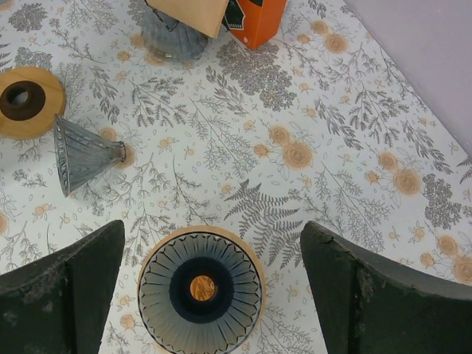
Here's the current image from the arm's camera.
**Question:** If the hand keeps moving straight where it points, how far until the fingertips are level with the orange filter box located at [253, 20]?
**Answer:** 16.1 in

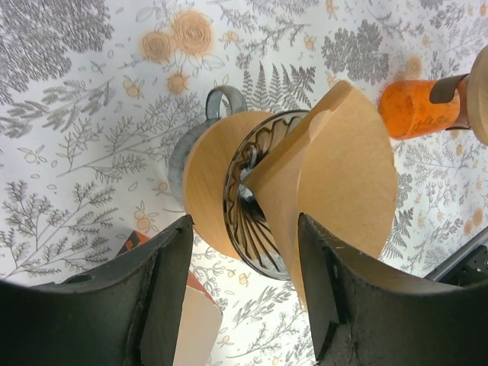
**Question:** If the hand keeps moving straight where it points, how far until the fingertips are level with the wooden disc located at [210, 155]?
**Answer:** 2.9 in

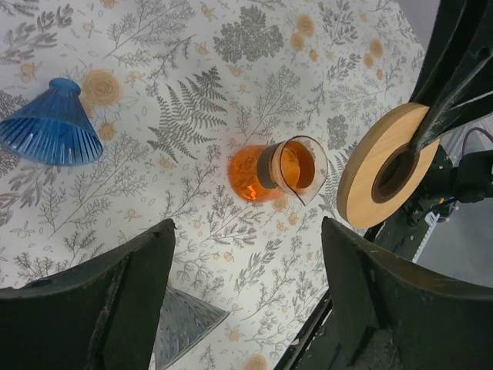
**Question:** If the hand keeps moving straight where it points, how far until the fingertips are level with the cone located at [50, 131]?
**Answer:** 7.5 in

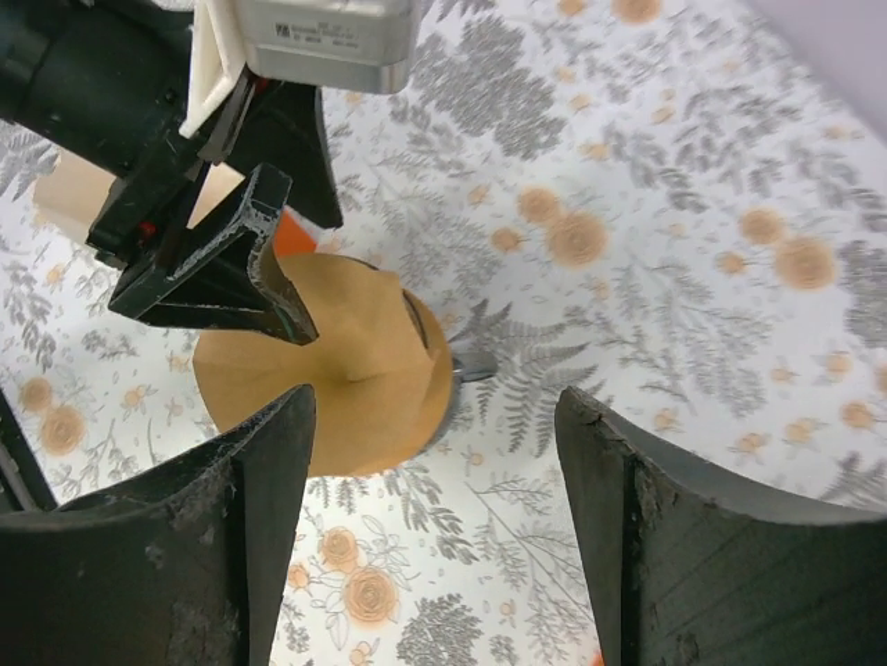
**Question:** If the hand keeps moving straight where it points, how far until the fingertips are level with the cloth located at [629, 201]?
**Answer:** 10.8 in

